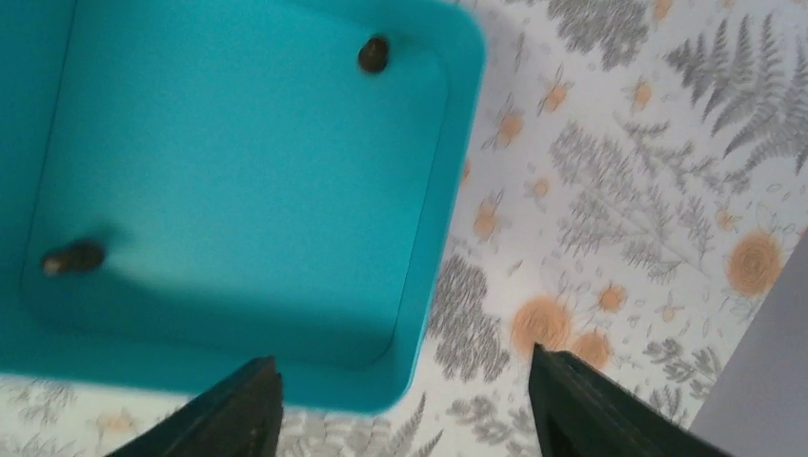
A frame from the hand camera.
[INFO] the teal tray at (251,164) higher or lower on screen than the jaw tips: higher
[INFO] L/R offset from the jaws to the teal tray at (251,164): 87 mm to the left
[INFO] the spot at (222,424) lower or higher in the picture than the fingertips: lower
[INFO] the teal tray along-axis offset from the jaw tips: 134 mm
